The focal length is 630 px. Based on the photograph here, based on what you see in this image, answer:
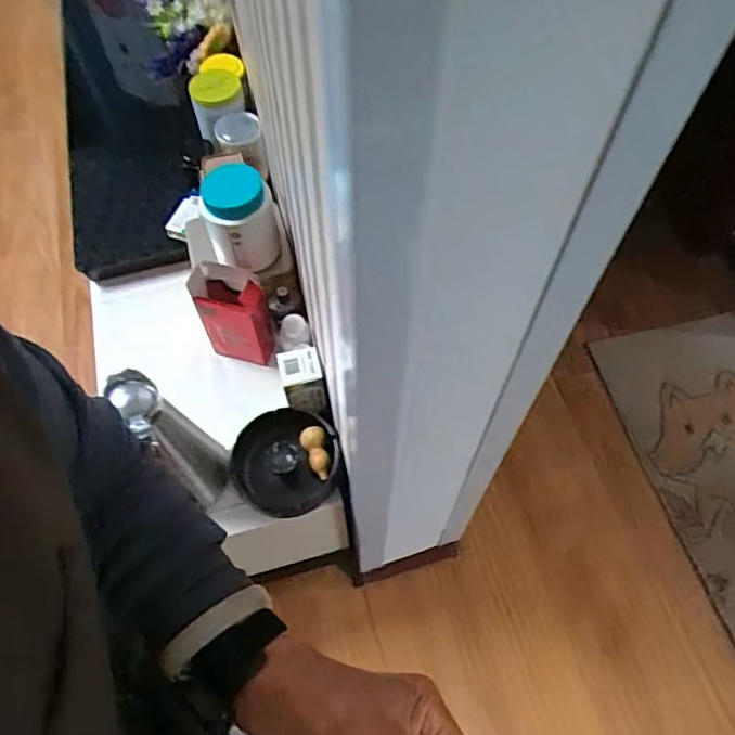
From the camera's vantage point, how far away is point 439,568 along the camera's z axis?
137.4 cm

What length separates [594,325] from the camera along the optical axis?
5.348 ft

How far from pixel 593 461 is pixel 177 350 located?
39.45 inches

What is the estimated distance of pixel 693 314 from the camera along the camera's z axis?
176.0 cm

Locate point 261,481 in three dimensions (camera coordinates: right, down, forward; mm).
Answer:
(-169, 183, 1004)

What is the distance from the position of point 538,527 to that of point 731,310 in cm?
90.0

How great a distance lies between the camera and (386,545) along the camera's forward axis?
130.3 centimetres

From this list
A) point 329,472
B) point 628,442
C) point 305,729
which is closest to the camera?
point 305,729

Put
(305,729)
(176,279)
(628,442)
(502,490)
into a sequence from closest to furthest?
1. (305,729)
2. (176,279)
3. (502,490)
4. (628,442)

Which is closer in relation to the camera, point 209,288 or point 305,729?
point 305,729

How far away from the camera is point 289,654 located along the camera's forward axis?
0.381 metres

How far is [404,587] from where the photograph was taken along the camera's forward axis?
4.426 ft

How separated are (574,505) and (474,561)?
27.8 cm

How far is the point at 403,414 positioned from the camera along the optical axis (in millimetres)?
1219

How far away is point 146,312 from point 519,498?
895mm

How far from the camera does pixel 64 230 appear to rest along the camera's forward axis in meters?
1.567

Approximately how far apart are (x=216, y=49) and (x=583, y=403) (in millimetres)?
1167

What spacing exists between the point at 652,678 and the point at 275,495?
904mm

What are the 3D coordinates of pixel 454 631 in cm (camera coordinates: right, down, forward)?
(18.1, 54.7, 130.1)

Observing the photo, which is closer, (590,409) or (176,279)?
(176,279)

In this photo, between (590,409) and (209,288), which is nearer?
(209,288)

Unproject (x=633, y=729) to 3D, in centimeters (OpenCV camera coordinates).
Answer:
(52.9, 71.8, 124.8)

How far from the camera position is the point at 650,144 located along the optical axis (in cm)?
40.7
